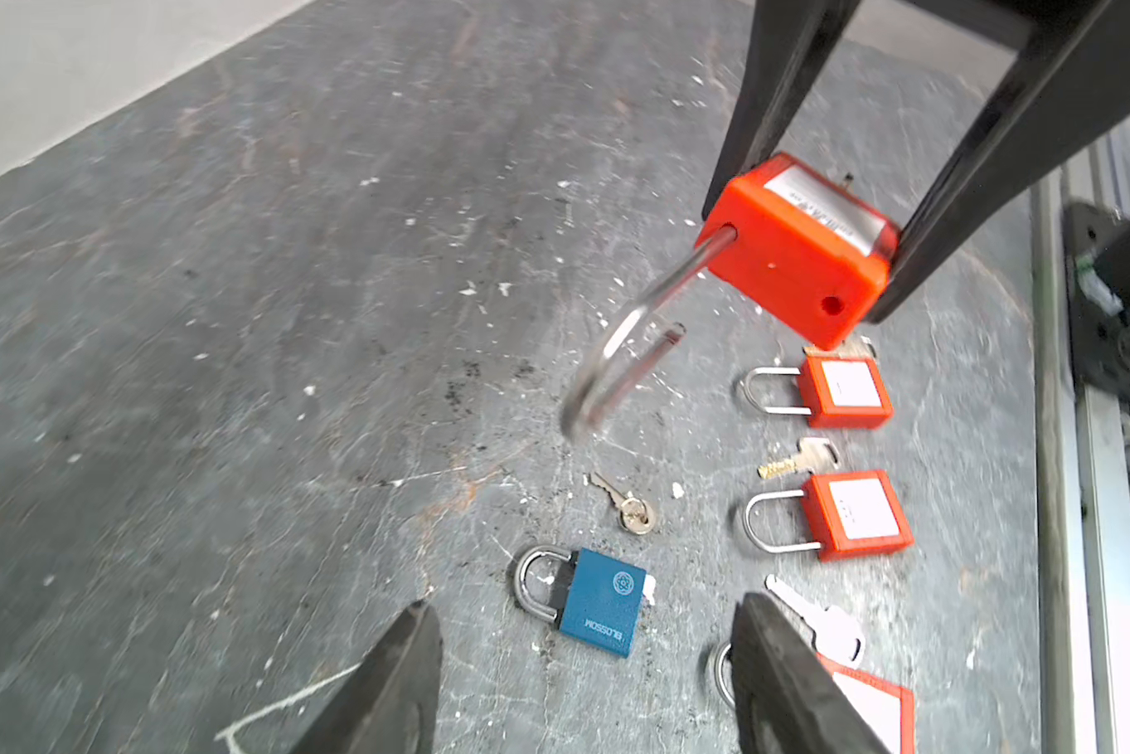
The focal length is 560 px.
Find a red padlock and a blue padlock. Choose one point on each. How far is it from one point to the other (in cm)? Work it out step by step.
Red padlock: at (856, 521), depth ≈ 29.3 cm
Blue padlock: at (597, 618), depth ≈ 26.0 cm
Gap across the image ≈ 14.0 cm
Depth gap = 29.3 - 26.0 = 3.3 cm
Straight-line distance = sqrt(gap across the image^2 + depth gap^2) = sqrt(14.0^2 + 3.3^2) = 14.4 cm
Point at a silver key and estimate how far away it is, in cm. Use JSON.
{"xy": [840, 639], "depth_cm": 27.8}
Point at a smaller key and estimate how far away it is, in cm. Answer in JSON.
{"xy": [817, 459], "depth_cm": 33.3}
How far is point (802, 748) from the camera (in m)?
0.067
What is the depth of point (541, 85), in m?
0.525
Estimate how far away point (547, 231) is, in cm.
41.8
